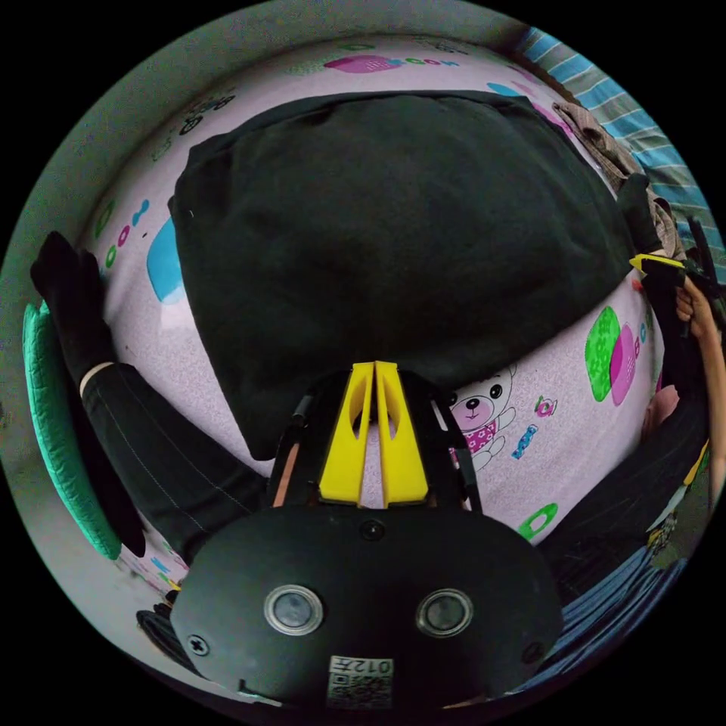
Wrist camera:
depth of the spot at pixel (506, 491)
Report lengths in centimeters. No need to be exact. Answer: 23 cm.
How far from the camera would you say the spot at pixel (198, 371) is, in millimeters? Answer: Approximately 207 mm.
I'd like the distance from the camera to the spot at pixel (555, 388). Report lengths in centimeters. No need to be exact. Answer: I'd estimate 21 cm.
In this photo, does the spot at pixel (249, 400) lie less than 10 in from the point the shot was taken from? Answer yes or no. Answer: yes
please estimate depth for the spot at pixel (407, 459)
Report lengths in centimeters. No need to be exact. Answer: Around 7 cm.
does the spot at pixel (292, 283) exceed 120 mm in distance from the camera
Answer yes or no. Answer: yes
